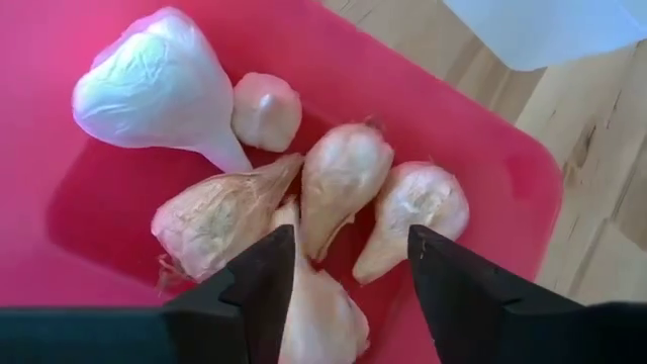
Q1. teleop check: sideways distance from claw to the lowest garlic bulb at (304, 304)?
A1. 1.8 cm left

